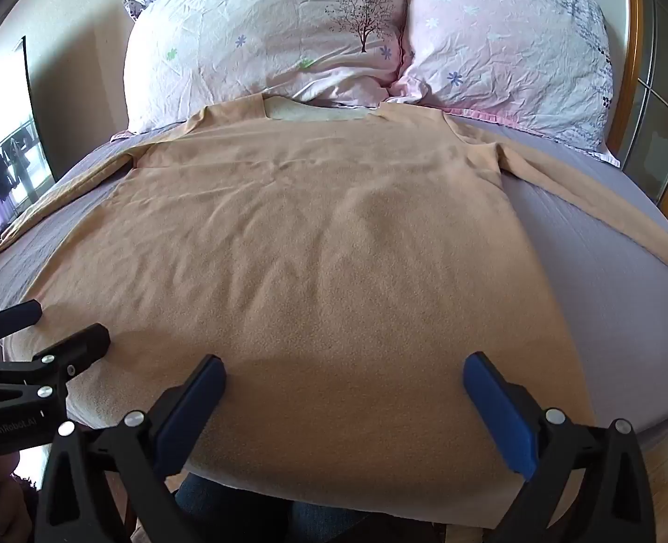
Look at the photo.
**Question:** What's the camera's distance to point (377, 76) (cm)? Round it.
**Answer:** 39 centimeters

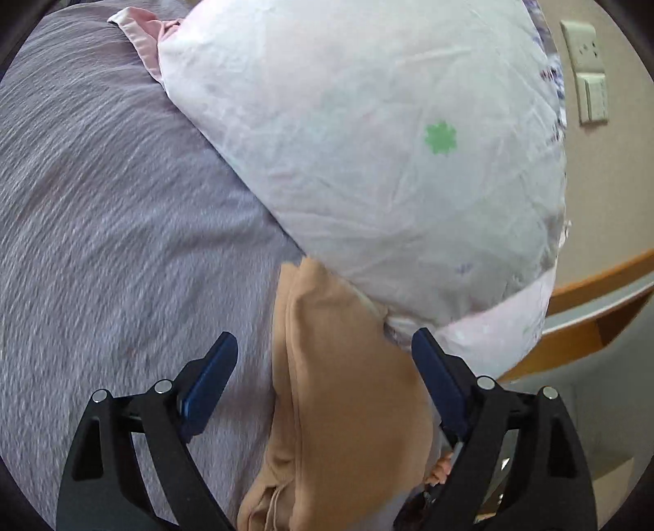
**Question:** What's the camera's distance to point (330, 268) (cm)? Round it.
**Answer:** 22 centimeters

